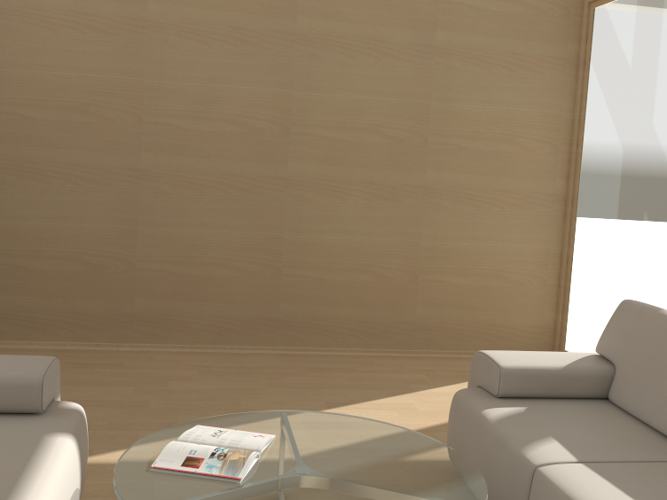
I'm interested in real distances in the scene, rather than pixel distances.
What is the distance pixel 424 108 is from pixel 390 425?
3.05 metres

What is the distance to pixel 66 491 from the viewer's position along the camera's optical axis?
2.42 meters

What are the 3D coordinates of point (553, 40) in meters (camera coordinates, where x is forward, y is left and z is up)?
(5.69, -1.61, 1.53)

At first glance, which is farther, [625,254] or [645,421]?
[625,254]

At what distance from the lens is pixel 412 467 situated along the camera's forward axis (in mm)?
2672

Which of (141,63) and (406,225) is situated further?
(406,225)

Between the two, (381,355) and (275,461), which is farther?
(381,355)

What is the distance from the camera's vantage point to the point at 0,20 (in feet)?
16.6

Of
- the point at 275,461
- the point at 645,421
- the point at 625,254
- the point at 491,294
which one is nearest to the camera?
the point at 275,461

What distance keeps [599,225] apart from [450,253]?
3.45 ft

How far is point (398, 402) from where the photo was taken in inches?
183

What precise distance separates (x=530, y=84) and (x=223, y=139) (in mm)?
2260

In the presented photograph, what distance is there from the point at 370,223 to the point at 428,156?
644 millimetres

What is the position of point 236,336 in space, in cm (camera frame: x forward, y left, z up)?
(556, 68, -61)

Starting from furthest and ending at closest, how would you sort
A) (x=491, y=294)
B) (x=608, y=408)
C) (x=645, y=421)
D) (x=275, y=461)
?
(x=491, y=294) > (x=608, y=408) > (x=645, y=421) > (x=275, y=461)

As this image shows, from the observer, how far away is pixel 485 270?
5.81 m

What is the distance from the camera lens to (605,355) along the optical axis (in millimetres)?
3497

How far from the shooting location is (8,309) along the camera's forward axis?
5283 mm

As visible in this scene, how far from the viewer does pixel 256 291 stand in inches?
218

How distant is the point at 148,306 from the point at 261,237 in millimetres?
906

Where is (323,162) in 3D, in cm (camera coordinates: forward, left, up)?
(552, 7, 62)

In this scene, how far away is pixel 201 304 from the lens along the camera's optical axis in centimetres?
549

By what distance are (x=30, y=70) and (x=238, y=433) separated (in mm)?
3359
